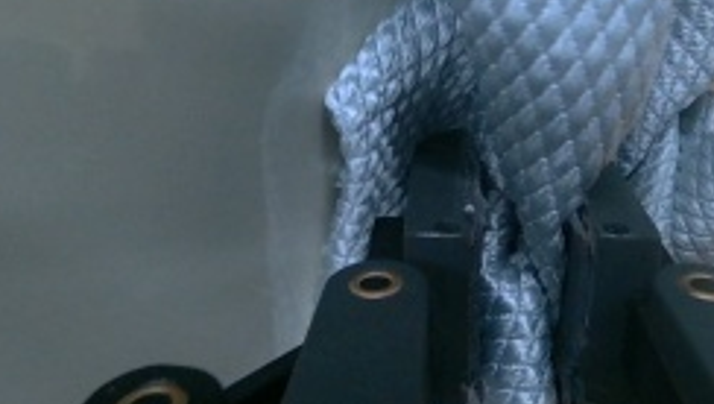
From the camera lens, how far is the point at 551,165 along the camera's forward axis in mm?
79

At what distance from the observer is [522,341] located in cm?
8.3

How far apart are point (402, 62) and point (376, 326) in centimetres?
3.8

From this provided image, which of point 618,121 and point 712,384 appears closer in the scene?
point 712,384

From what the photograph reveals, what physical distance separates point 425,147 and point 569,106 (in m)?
0.023

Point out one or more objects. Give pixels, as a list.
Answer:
- grey plate [54,109]

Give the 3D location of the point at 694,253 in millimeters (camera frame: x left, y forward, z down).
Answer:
(-52, 92, 8)

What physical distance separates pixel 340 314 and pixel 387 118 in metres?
0.033

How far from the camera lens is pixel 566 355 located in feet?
0.271

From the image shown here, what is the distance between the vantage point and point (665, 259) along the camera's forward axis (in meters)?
0.074

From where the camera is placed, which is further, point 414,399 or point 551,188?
point 551,188

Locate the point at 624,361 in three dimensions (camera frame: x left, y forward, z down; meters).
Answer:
(-0.033, 0.076, 0.020)

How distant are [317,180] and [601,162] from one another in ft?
0.152

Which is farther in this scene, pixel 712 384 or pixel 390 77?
pixel 390 77

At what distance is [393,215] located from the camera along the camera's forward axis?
9.5 cm

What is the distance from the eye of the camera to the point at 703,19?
3.47 inches

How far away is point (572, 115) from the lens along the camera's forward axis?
2.96 inches

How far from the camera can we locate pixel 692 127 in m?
0.094
